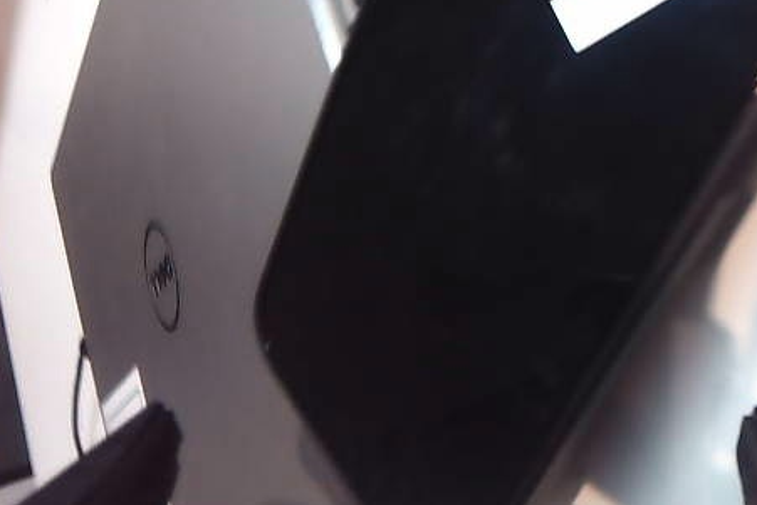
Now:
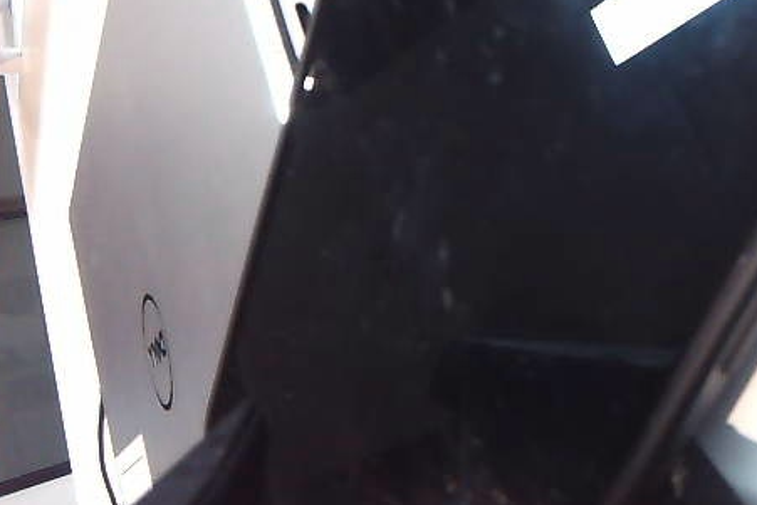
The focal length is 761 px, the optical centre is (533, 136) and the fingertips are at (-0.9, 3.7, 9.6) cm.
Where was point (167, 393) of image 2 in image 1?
[172, 314]
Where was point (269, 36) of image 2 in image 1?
out of view
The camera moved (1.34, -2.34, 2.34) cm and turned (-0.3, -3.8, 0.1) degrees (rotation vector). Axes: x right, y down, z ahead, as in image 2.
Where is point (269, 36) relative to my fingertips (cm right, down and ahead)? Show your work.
Same point in image 1: out of view, so can't triangulate
Depth by eye ≈ 15.5 cm
Right of the camera = (x − centre x) × depth ÷ focal length = (269 − 533) × 15.5 ÷ 761 = -5.4 cm
Down from the camera = (y − centre y) × depth ÷ focal length = (36 − 136) × 15.5 ÷ 761 = -2.0 cm
Offset = (right, down, depth) − fingertips = (-5.4, -2.0, 15.5) − (-0.9, 3.7, 9.6) = (-4.5, -5.7, 5.9) cm
If I closed now, would that point be between the fingertips? no
